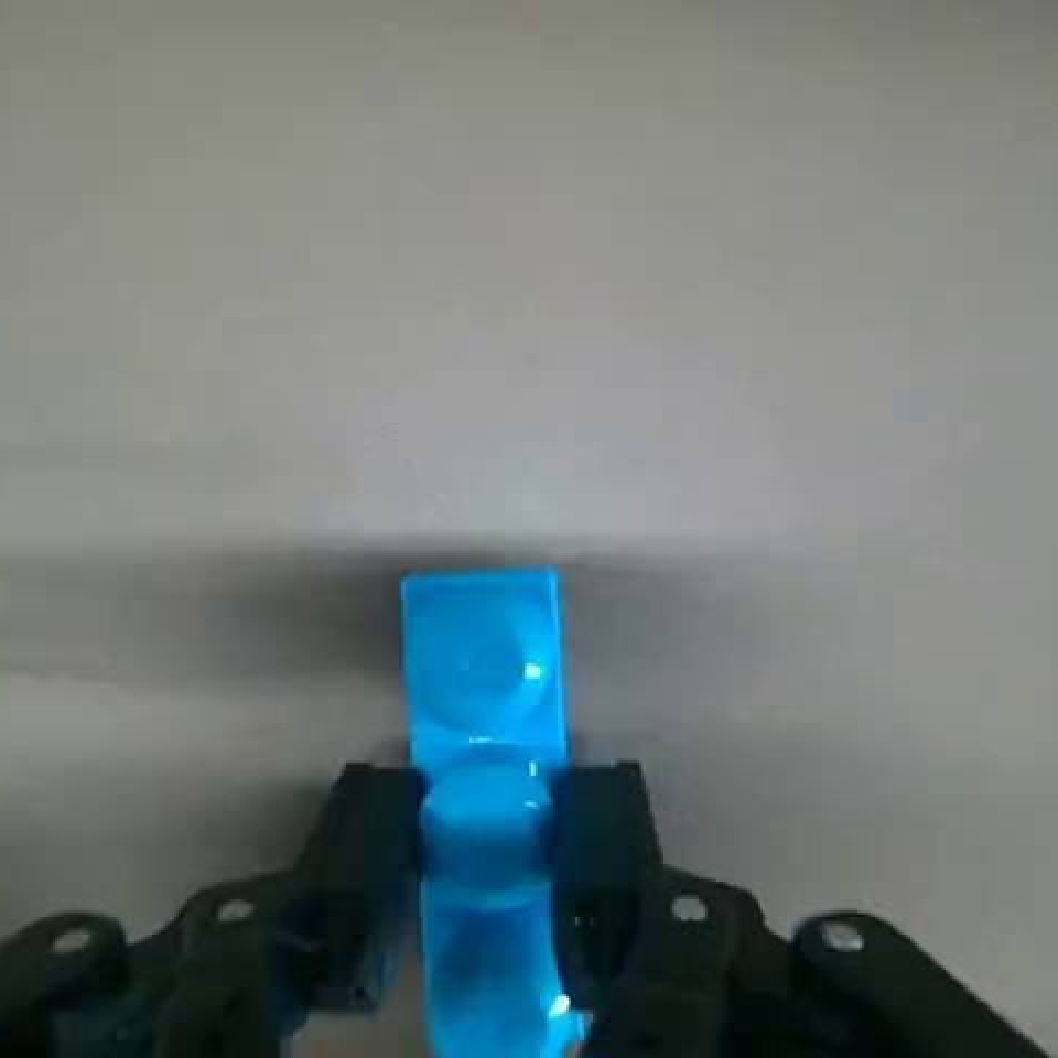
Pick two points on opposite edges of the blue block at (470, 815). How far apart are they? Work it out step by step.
Physical span ≈ 2.0 cm
Edges: (419, 818), (549, 812)
Apparent span = √((549 - 419)² + (818 - 812)²) = 130 px
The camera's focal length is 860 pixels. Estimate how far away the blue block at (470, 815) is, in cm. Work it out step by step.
Depth = focal length · physical span / apparent span = 860 · 2.0 / 130 = 13.2 cm
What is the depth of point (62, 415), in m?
0.206
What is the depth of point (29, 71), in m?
0.208
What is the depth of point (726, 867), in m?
0.208
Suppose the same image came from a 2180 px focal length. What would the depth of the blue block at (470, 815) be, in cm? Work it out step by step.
Depth = focal length · physical span / apparent span = 2180 · 2.0 / 130 = 33.5 cm
